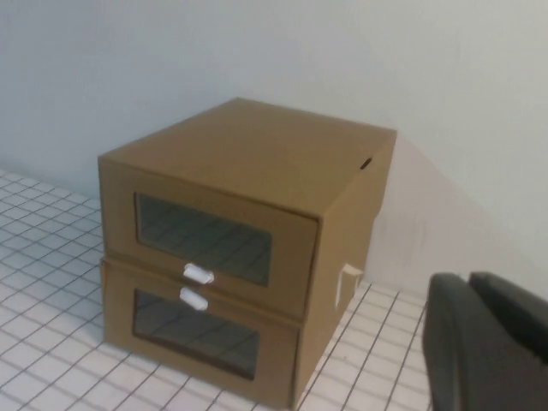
Tell me how far it is between pixel <86, 124> and the pale wall @ <428, 77>. Use centimetres. A rough figure will do. Tell me briefly.
It's about 67 centimeters.

Pixel <212, 149> from pixel <305, 218>, distance? Use centimetres. A rough figure will do. Tell me briefly.
Around 19 centimeters.

Can you see whether pixel <61, 385> or the pale wall @ <428, 77> is farther from the camera? Tell me briefly.
the pale wall @ <428, 77>

Which is farther away in this picture, pixel <86, 124> or pixel <450, 258>? Tell me briefly.
Pixel <86, 124> is more distant.

Which is more close to camera, pixel <387, 306> or pixel <305, 218>? Tell me briefly.
Pixel <305, 218>, by the look of it.

I need the actual distance from pixel <387, 306> to pixel <450, 258>, not the on-screen one. Use centimetres. A rough figure will do. Tell me briefly.
They're about 13 centimeters apart.

